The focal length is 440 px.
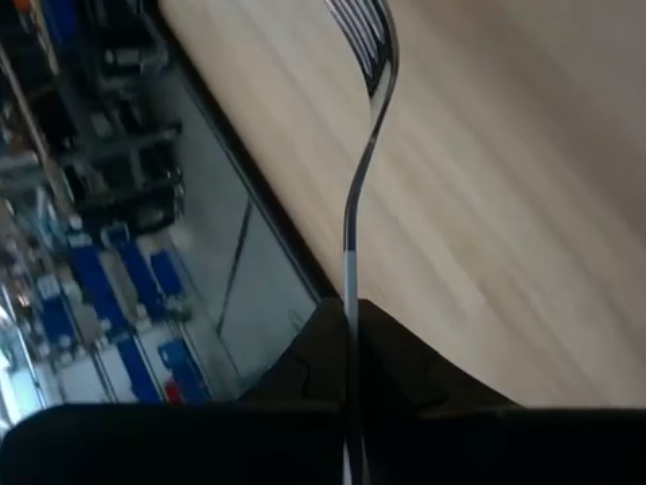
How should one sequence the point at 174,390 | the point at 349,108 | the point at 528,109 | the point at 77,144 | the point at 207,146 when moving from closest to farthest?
the point at 528,109 → the point at 349,108 → the point at 207,146 → the point at 77,144 → the point at 174,390

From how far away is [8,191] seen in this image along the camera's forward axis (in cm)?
400.8

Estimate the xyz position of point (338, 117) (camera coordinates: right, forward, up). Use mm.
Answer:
(11, 318, 90)

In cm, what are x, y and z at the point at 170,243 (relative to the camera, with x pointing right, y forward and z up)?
(-165.7, 469.2, -0.8)

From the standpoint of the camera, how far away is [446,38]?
0.220 metres

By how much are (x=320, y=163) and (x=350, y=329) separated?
28.4 cm

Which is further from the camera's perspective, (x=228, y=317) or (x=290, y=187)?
(x=228, y=317)

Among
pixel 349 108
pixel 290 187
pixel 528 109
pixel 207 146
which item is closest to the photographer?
pixel 528 109

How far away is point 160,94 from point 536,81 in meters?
3.848

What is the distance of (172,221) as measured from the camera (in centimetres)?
428.1

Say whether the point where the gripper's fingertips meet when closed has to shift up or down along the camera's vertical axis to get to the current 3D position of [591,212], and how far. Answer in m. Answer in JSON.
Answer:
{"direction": "up", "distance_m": 0.033}

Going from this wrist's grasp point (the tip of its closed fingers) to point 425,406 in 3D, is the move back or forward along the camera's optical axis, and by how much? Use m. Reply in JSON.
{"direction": "back", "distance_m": 0.051}

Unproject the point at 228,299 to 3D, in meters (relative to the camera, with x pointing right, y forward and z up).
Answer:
(-0.876, 4.002, -0.528)

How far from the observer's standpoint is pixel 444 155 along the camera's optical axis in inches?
9.73

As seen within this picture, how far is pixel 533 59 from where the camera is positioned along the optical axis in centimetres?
18.8

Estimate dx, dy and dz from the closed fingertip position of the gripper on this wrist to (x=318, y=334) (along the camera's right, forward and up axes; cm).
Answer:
(-0.9, -2.8, 0.3)

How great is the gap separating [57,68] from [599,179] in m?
3.495

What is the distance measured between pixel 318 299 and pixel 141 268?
4460 millimetres

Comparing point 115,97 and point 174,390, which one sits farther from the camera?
point 174,390

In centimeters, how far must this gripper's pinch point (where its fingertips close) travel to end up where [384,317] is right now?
1.9

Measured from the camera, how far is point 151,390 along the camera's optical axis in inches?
172.07

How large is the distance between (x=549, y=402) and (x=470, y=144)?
15.1 centimetres

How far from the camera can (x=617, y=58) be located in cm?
16.3

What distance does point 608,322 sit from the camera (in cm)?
20.1

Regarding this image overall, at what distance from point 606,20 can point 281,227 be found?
31.9 cm

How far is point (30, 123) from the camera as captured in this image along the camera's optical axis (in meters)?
3.266

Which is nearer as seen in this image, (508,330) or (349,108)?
(508,330)
